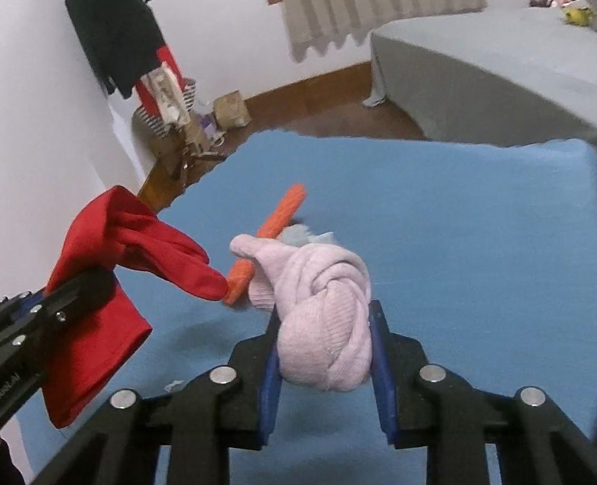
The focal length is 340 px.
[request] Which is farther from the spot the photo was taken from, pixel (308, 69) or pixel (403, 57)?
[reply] pixel (308, 69)
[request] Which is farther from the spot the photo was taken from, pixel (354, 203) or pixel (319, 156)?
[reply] pixel (319, 156)
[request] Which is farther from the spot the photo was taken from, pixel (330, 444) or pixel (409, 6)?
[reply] pixel (409, 6)
